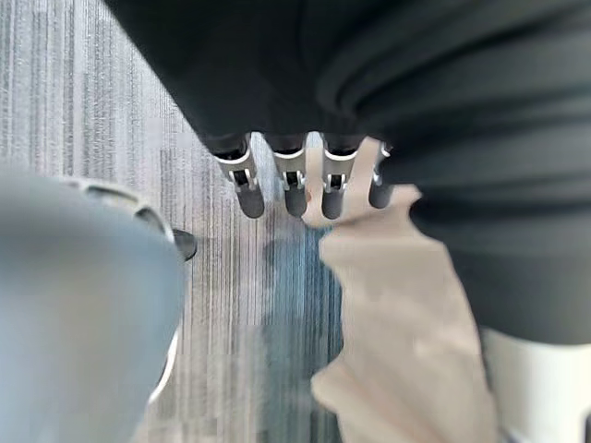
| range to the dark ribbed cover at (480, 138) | 0.055 m |
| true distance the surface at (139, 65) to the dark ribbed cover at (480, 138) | 0.621 m |
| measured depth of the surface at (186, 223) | 0.523 m |
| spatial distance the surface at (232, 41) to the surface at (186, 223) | 0.507 m |
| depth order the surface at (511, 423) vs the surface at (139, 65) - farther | the surface at (139, 65) |
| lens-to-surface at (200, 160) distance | 0.529 m |
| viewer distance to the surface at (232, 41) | 0.061 m |
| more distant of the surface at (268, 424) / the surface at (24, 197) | the surface at (268, 424) |
